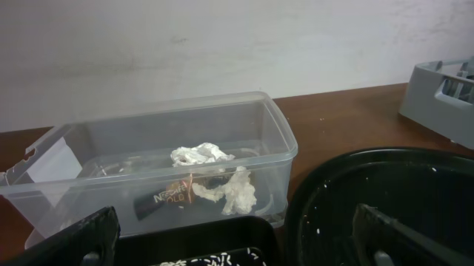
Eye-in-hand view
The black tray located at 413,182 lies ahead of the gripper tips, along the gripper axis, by 8 inches.
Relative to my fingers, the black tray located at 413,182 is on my right.
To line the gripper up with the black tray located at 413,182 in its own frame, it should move 10 inches to the right and 5 inches down.
